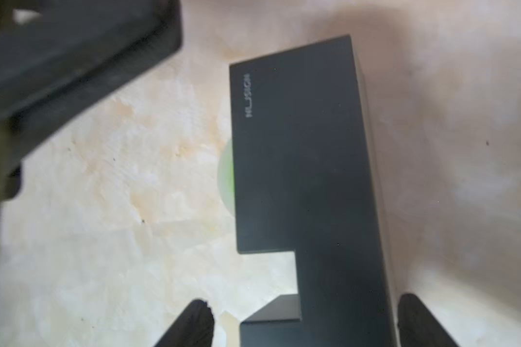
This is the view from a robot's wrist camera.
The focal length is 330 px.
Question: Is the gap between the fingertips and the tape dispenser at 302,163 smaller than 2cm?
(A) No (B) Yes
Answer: (A) No

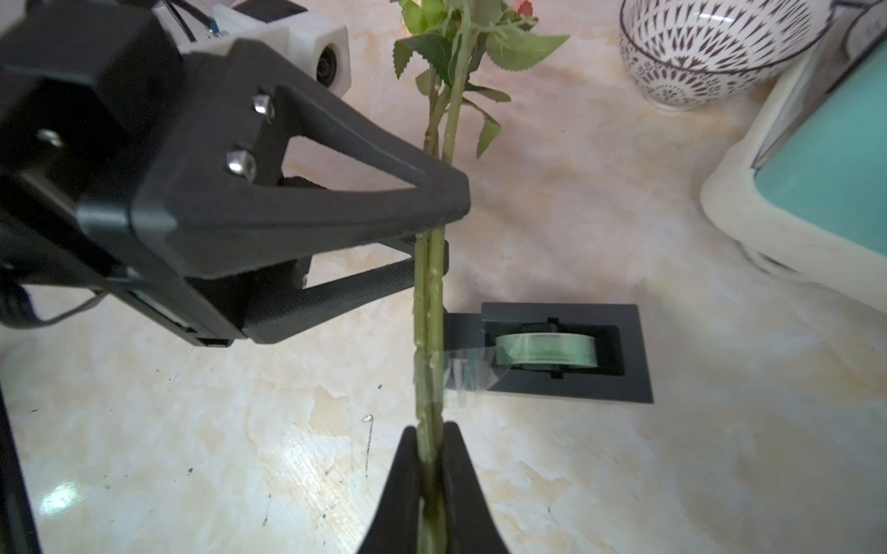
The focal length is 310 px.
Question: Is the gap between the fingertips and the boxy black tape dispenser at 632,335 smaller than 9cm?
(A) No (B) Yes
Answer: (A) No

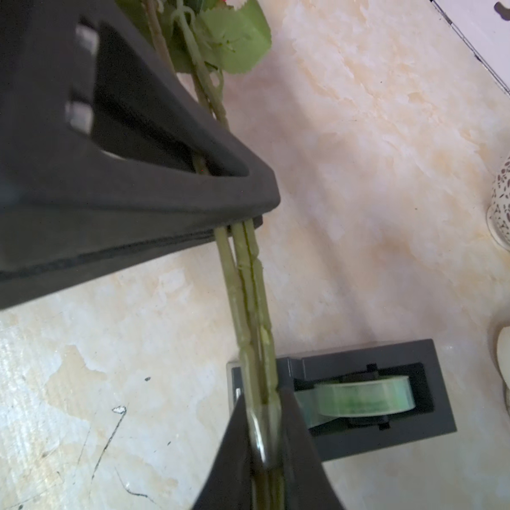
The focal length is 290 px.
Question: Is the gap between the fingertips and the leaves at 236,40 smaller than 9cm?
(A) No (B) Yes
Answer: (A) No

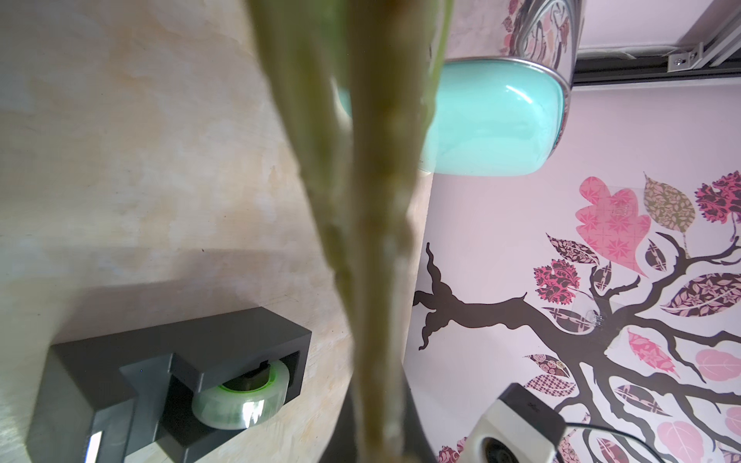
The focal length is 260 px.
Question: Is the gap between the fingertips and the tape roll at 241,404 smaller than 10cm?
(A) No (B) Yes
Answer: (B) Yes

